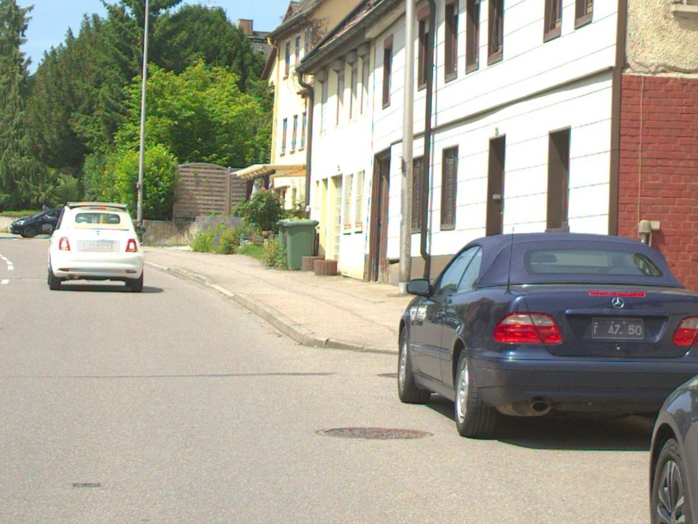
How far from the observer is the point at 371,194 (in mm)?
44063

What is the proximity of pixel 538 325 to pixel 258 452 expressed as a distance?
1.94m

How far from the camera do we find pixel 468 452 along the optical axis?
45.3 feet

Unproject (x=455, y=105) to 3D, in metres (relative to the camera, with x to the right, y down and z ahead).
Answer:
(1.68, -2.43, 34.62)

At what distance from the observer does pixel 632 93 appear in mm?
24700

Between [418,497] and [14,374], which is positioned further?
[14,374]

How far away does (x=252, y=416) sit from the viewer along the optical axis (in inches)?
626

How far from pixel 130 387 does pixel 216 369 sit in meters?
2.38

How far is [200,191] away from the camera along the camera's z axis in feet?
252

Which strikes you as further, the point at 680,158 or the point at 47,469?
the point at 680,158

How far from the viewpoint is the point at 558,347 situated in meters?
13.9

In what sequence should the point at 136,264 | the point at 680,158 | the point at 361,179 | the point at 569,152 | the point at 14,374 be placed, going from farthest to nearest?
1. the point at 361,179
2. the point at 136,264
3. the point at 569,152
4. the point at 680,158
5. the point at 14,374

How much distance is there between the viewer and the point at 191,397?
17.3m

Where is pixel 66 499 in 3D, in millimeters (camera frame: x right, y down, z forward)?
(-1453, 1218, 11330)

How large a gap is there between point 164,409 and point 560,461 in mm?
3896

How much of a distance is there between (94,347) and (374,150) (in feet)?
69.8

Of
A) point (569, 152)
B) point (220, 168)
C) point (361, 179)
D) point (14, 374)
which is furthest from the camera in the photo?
point (220, 168)

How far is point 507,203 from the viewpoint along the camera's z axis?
3062cm

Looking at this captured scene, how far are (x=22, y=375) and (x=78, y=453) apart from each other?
18.8 feet

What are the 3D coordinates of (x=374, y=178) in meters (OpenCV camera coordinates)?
(0.51, -1.63, 43.47)

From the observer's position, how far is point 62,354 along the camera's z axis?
2172 centimetres

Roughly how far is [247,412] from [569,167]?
11.9 meters

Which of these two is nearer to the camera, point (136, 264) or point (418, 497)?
point (418, 497)
